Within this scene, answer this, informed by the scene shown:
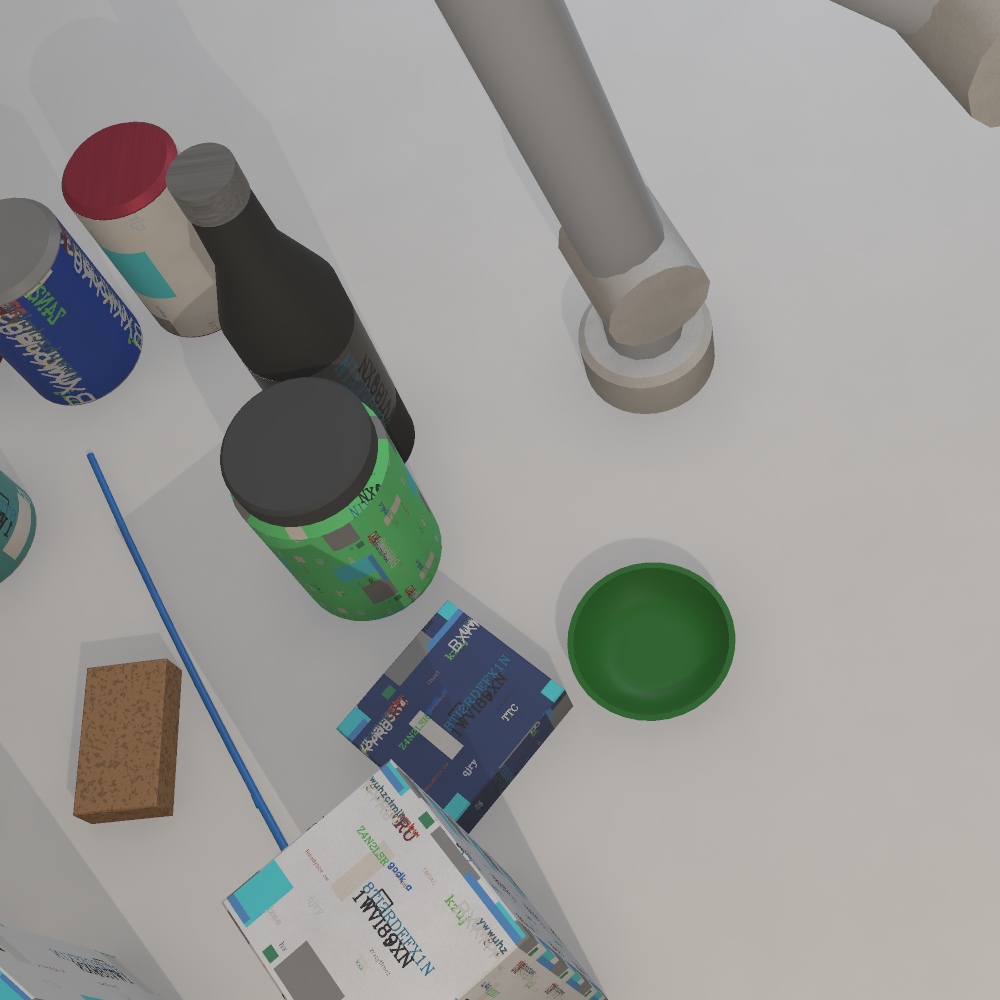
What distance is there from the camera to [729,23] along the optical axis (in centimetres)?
81.8

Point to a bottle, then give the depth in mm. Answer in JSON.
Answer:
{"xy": [279, 292], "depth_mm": 580}

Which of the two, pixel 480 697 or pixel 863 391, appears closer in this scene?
pixel 480 697

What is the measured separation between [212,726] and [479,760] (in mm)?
154

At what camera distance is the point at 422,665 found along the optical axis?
25.11 inches

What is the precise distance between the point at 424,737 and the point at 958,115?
46.8 cm

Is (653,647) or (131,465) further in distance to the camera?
(131,465)

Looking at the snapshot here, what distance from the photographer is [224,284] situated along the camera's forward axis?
0.580 meters

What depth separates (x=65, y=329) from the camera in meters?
0.726

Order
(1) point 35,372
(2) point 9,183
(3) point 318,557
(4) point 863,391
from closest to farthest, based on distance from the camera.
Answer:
1. (3) point 318,557
2. (4) point 863,391
3. (1) point 35,372
4. (2) point 9,183

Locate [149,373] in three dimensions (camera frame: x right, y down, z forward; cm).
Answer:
(-21.1, -7.6, 78.6)

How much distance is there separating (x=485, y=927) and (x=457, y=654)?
23.7 cm

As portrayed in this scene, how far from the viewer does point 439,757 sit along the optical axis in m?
0.615

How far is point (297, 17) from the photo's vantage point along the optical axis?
2.943ft

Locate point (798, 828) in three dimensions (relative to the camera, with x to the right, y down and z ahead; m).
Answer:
(0.136, 0.150, 0.597)

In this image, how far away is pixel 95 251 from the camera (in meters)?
0.839

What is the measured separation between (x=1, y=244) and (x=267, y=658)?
0.872ft

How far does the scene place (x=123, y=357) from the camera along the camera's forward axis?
0.773 m

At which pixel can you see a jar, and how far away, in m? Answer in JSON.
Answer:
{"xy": [331, 498], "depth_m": 0.573}
